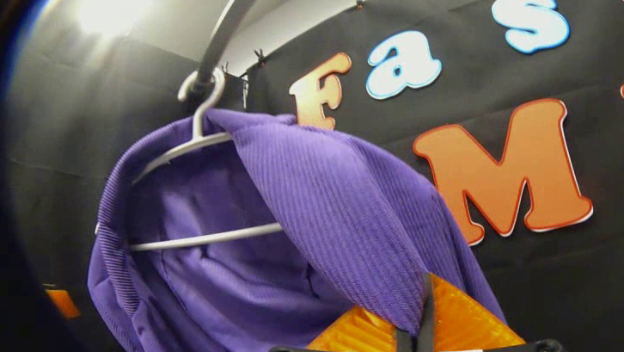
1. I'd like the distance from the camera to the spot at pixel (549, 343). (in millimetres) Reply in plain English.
From where the picture was taken, the spot at pixel (549, 343) is about 47 mm away.
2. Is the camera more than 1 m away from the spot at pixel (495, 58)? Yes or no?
no
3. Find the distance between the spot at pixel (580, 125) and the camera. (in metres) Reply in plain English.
The spot at pixel (580, 125) appears at a camera distance of 0.360 m.
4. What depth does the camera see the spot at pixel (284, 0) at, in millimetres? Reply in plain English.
The spot at pixel (284, 0) appears at a camera distance of 2210 mm.
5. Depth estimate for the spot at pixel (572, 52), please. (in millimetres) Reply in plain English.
Looking through the camera, the spot at pixel (572, 52) is about 362 mm away.
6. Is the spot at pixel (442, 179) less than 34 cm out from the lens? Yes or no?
no
